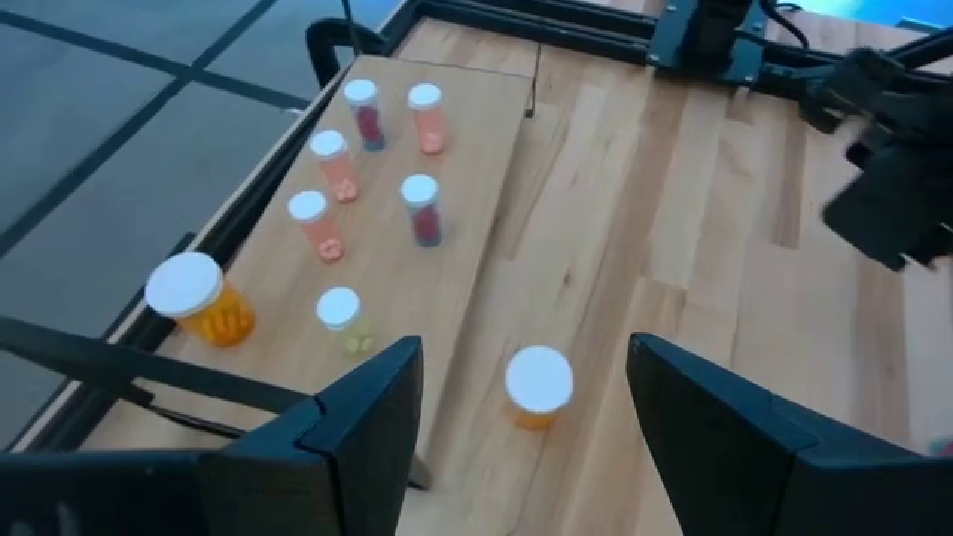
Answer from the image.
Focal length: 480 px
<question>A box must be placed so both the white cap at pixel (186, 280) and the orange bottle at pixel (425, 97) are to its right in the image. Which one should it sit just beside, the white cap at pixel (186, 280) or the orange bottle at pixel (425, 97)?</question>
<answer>The white cap.</answer>
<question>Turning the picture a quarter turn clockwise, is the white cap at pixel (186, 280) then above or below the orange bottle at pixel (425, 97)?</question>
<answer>Above.</answer>
